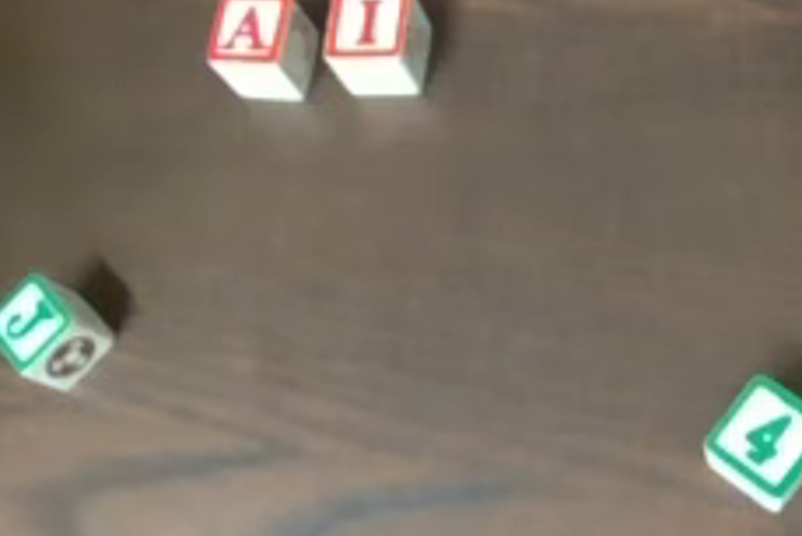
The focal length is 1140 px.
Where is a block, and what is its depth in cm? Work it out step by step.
Location: (772, 439)
Opposite edges: (735, 486), (800, 399)
Apparent size = √((800 - 735)² + (486 - 399)²) = 109 px
Real size ≈ 3.3 cm
Depth = focal length × real size / apparent size = 1140 × 3.3 / 109 = 34.5 cm
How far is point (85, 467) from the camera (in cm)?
44.3
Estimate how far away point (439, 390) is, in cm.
41.0
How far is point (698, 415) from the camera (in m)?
0.383
